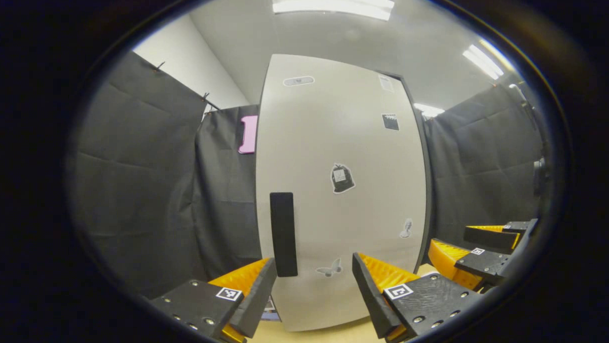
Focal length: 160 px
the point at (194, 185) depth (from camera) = 867 millimetres
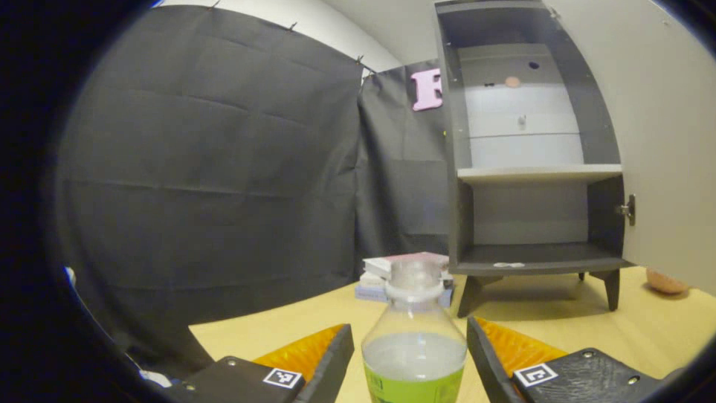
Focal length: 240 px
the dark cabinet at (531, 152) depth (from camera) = 554 millimetres
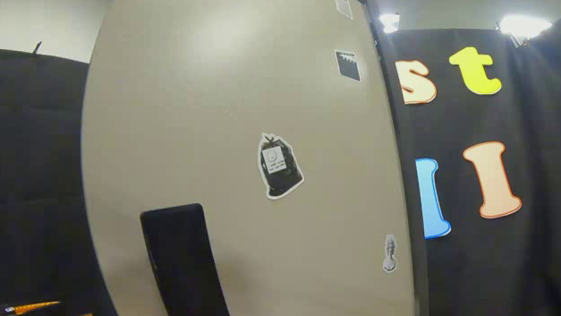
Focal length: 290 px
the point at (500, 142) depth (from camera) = 835 millimetres
